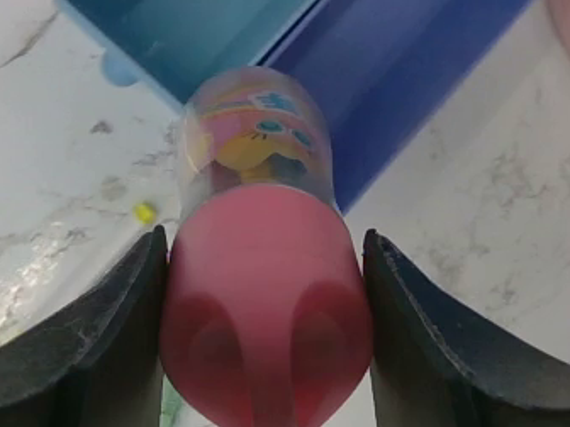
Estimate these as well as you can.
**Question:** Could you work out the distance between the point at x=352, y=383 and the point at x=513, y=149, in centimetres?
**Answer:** 30.1 cm

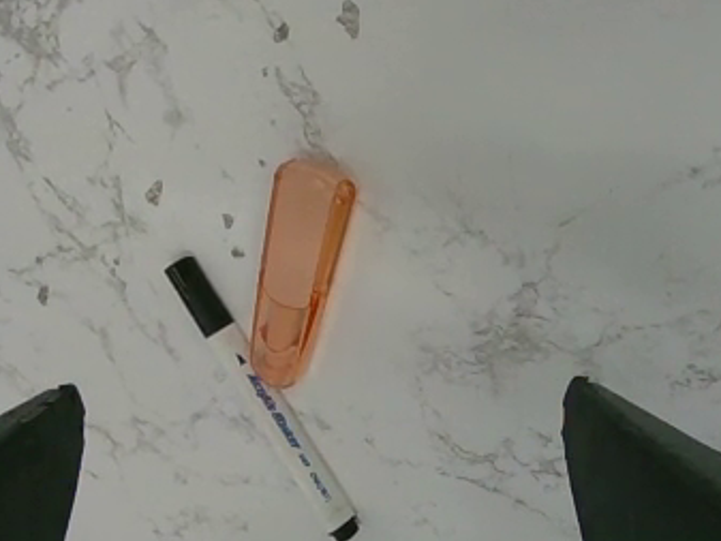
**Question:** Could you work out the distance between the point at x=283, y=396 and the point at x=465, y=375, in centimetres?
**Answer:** 7.5 cm

